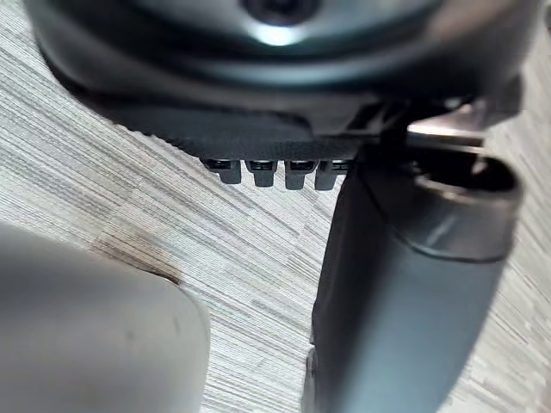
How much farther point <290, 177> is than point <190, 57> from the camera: 9.0 cm.
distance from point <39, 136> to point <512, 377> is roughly 170.9 cm
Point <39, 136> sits 42.7 cm from the camera.
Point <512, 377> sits 106.1 cm from the camera.
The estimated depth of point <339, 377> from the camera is 6.1 cm.
